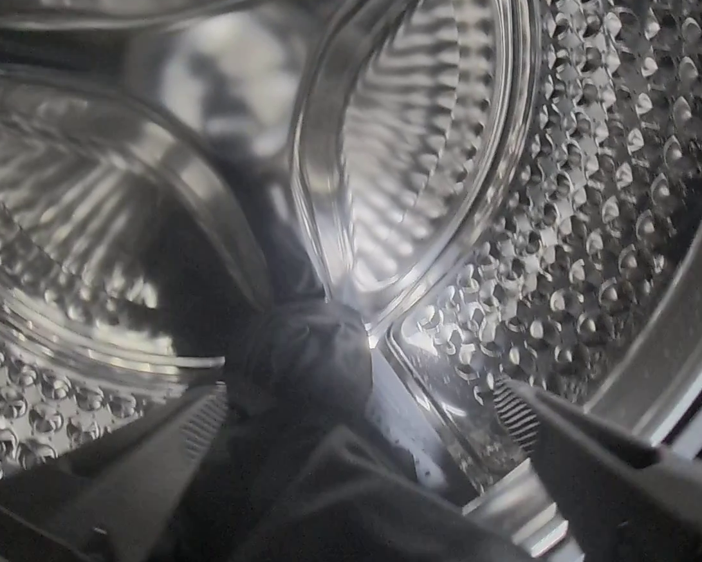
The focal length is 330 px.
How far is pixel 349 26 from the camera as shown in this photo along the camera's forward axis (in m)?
0.164

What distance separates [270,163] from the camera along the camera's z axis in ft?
0.666

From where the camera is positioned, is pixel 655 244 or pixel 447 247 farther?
pixel 447 247

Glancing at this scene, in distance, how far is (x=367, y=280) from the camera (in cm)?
29.9

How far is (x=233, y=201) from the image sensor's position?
8.24 inches

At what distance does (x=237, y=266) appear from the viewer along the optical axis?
23.9cm

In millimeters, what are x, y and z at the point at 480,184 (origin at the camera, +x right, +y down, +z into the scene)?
(126, -90, 299)

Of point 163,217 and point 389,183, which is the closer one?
point 163,217

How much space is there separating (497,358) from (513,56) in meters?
0.264

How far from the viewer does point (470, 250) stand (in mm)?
312

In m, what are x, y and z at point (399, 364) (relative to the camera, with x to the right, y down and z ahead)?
(0.045, 0.079, 0.314)

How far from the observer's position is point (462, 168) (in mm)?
288

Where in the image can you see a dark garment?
[341, 523]

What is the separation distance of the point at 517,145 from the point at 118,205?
331 mm

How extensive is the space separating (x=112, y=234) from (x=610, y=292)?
1.143ft

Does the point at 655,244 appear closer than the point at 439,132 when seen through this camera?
Yes

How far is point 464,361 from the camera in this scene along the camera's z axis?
27.7 cm

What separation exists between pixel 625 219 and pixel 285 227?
0.245m
